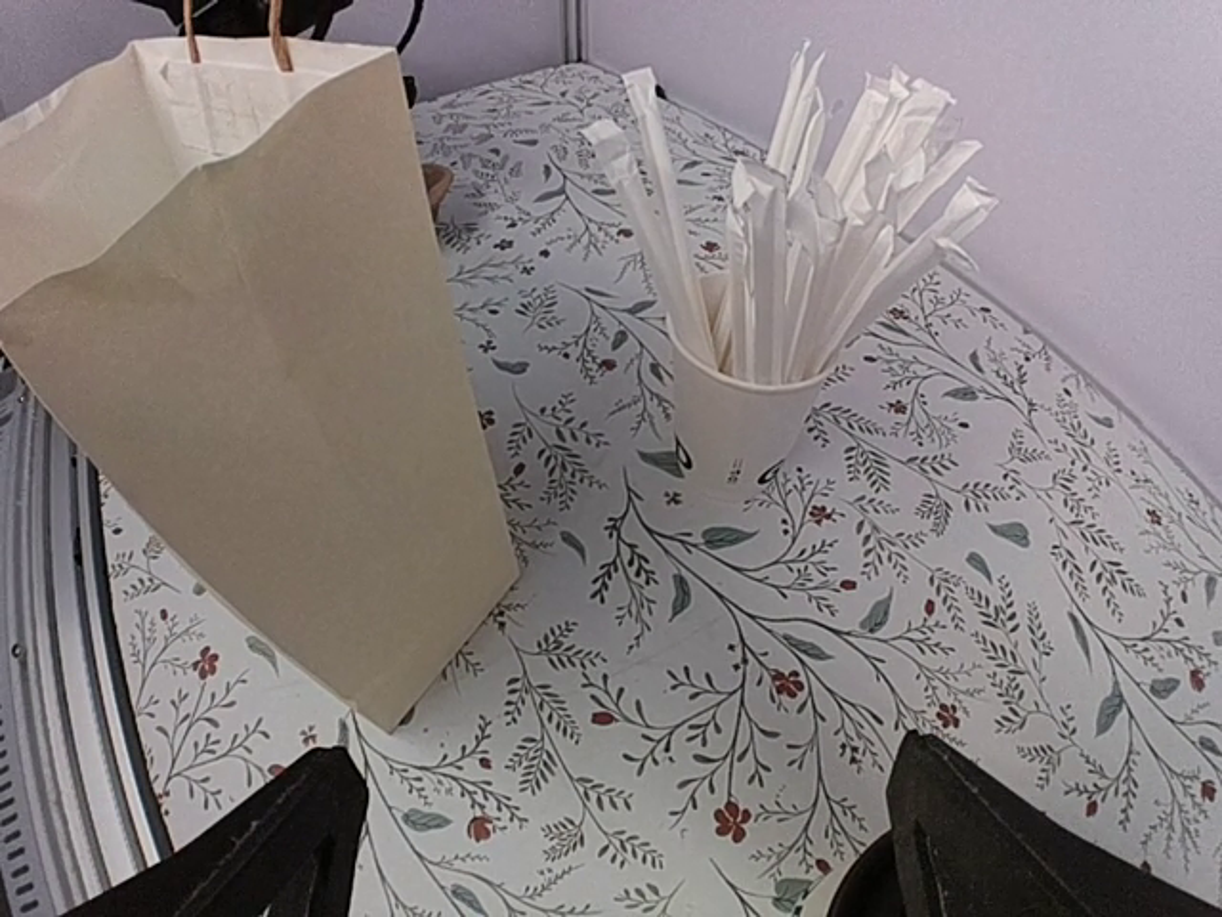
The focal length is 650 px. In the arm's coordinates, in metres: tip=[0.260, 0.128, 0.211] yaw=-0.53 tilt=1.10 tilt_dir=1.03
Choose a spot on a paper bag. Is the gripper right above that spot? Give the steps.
Paper bag: at (226, 314)
Going straight down, the gripper lands at: (613, 852)
Error right in the image ≈ -0.086 m
Error up in the image ≈ 0.085 m
Image right, in the arm's axes = (cos(yaw), sin(yaw)) = (cos(-0.53), sin(-0.53)) = (0.863, -0.506)
Image up, in the arm's axes = (-sin(yaw), cos(yaw)) = (0.506, 0.863)
Move = error right × image right + error up × image up = -0.086 × (0.863, -0.506) + 0.085 × (0.506, 0.863) = (-0.031, 0.117) m
Goal = tip + move = (0.260, 0.128) + (-0.031, 0.117) = (0.229, 0.245) m
Length of the move = √((-0.031)² + 0.117²) = 0.121 m
Lined up (within 0.02 m)? 0.121 ≥ 0.02, so no
